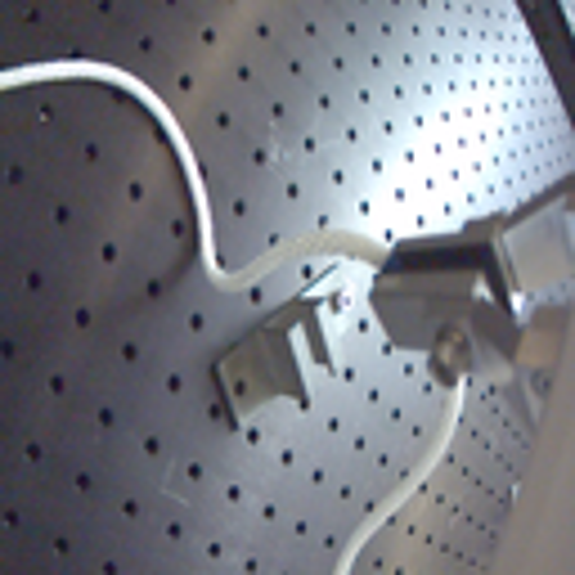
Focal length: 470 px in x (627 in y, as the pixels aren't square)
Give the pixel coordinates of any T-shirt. T-shirt not found.
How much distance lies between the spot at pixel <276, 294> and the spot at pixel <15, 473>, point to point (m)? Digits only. 0.144
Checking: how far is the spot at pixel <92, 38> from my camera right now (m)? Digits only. 0.189
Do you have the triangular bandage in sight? No.
